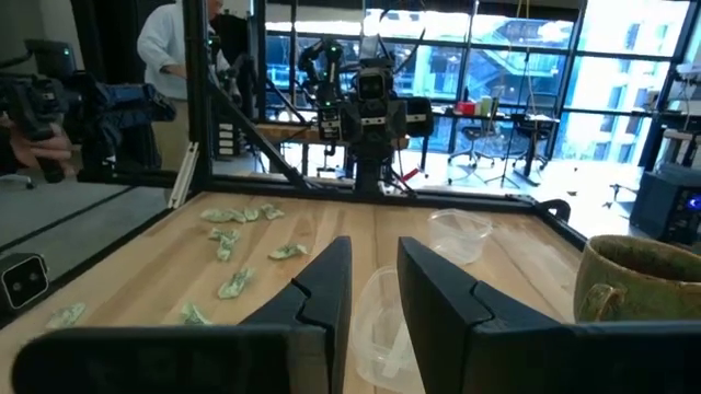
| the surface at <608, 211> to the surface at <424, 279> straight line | 391.4 cm |
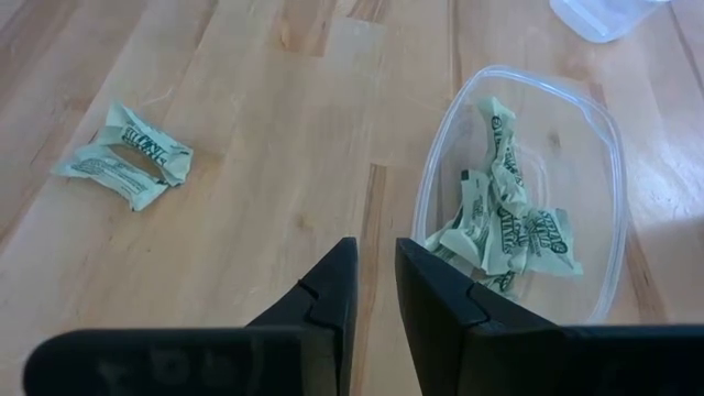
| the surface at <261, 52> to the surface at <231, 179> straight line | 10.3 cm |
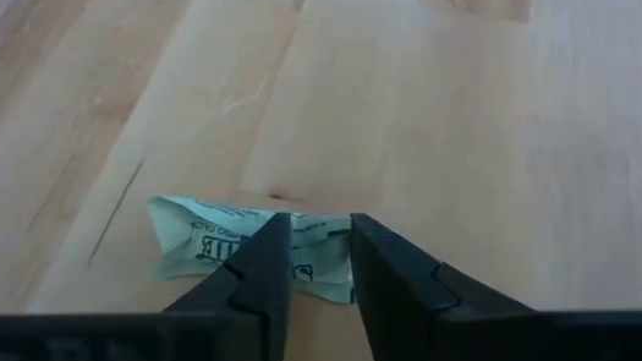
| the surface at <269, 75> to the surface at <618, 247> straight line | 11.9 cm |
